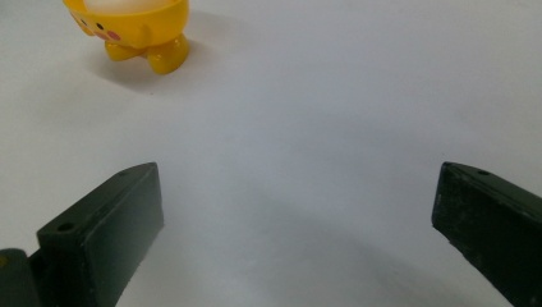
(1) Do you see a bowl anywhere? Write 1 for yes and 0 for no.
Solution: 1
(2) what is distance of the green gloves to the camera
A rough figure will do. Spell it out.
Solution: Can't see any green gloves.
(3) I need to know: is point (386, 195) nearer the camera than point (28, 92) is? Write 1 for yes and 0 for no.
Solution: 1
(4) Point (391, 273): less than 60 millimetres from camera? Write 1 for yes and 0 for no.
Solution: 0
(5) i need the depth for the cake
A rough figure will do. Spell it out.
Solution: Cake not found.
